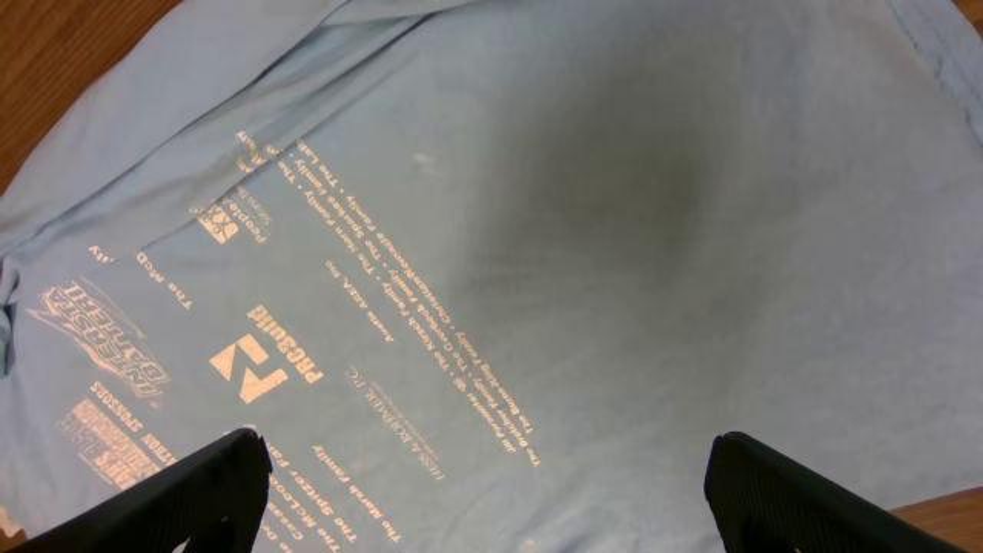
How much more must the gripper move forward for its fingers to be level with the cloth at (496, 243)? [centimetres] About 16.3cm
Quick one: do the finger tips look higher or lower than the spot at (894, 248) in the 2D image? Lower
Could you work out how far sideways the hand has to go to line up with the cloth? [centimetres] Right: 0.4cm
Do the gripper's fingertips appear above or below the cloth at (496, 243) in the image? Below
